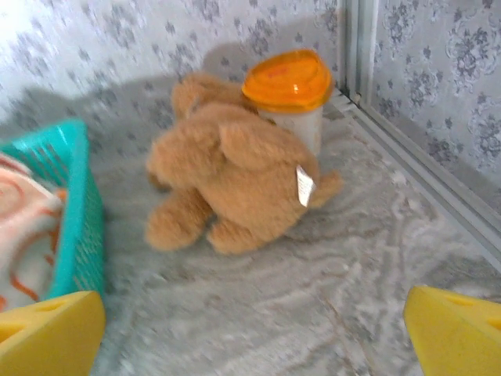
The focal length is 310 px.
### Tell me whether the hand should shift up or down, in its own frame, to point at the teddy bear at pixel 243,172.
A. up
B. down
B

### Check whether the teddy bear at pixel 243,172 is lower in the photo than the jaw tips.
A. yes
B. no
B

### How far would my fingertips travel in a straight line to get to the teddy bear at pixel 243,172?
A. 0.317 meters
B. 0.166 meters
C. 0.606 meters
B

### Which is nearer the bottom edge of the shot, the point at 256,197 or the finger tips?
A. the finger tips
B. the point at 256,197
A

